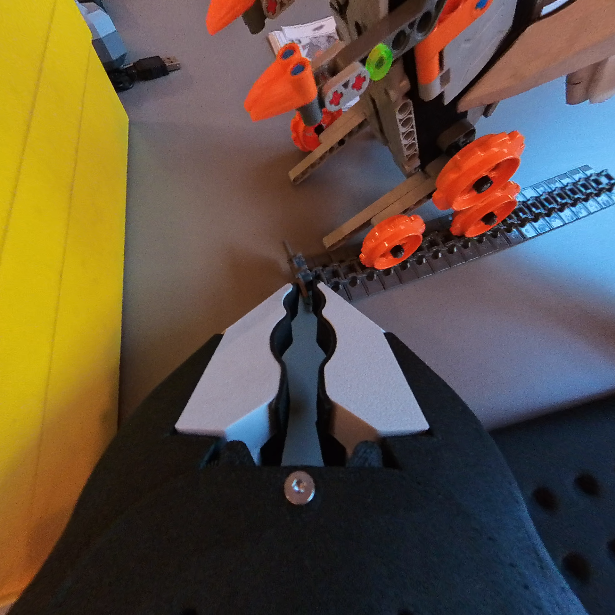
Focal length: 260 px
distance camera the spot at (30, 48)
~11.2 centimeters
depth from camera for the spot at (162, 409)
~6.9 centimeters
Distance from the spot at (6, 39) to the spot at (206, 259)?
~11.3 centimeters
Depth of the spot at (206, 259) from the viewer?
~17.4 centimeters
the depth at the spot at (541, 346)?
~15.8 centimeters
From the camera, how far is the spot at (455, 281)?
~17.2 centimeters
I want to know how far the spot at (6, 39) is from the camera.
~10.0 centimeters
How far does the spot at (151, 320) lie from the point of view of this shot?
~15.8 centimeters
